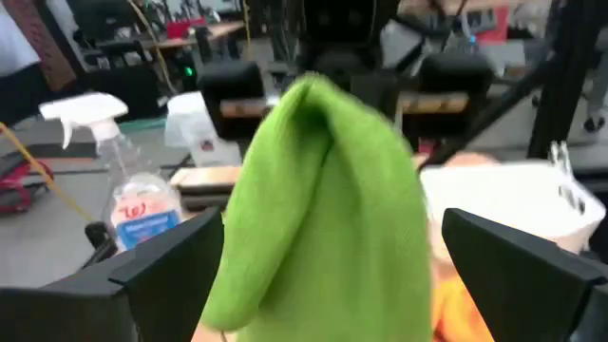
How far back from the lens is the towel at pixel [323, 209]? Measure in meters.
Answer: 0.132 meters
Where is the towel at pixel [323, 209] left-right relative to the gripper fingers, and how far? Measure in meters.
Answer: left: 0.003 meters
